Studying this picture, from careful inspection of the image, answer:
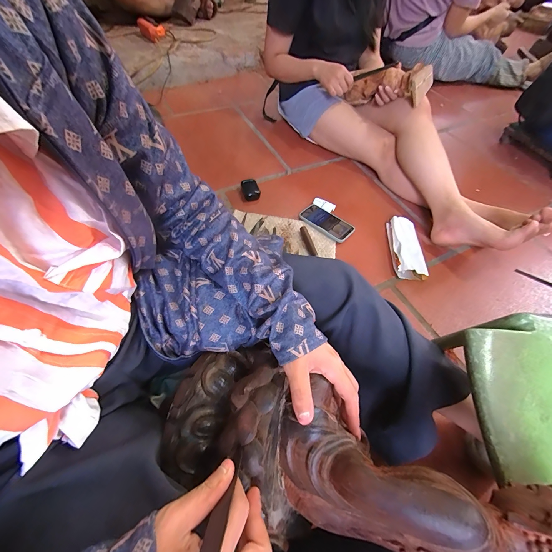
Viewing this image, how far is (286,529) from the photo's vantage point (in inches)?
11.10

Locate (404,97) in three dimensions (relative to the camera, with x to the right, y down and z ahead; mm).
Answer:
(380, -528, 793)

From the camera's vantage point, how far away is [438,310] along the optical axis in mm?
644

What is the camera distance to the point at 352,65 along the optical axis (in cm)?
92.9

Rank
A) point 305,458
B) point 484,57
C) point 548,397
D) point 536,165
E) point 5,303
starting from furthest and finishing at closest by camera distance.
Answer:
point 484,57, point 536,165, point 548,397, point 305,458, point 5,303

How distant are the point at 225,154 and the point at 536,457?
3.526ft

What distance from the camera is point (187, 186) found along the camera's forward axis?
31.8 cm

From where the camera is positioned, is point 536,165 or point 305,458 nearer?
point 305,458

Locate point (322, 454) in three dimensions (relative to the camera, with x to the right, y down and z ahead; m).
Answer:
(0.045, 0.172, 0.258)

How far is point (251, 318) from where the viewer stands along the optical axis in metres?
0.349

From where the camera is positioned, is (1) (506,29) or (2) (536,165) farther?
(1) (506,29)

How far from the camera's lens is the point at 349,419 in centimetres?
28.8

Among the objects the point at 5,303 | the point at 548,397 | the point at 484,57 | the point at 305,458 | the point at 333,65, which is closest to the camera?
the point at 5,303

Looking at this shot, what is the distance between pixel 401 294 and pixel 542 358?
36.0 centimetres

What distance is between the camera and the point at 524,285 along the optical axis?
693 millimetres

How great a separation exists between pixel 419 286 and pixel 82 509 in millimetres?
728

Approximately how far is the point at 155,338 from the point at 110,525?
0.177m

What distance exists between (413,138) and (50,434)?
99.6cm

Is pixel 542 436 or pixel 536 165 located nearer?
pixel 542 436

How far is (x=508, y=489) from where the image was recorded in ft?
0.765

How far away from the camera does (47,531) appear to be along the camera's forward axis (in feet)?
0.743

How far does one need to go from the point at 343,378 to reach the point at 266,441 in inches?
3.97

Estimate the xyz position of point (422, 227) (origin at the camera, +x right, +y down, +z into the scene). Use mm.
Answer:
(441, -147, 806)
